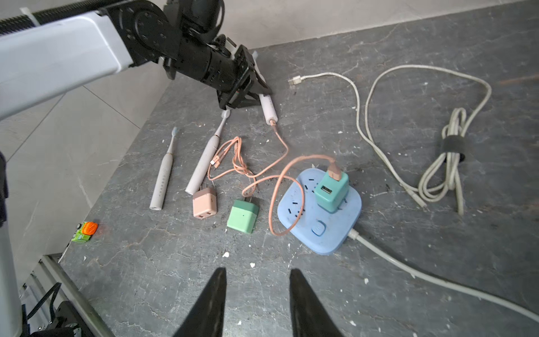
Sliding the pink plug at (205, 202) toward the blue power strip? Push it left or right, as the camera sees it?
Right.
A stop to keep the blue power strip from being dragged toward the gripper should go on which side of the blue power strip, left or right, in the camera's view?
Left.
After rotating the image a quarter turn to the left, would the teal plug at (330, 189) sit below or above the pink plug at (205, 202)?
Above.
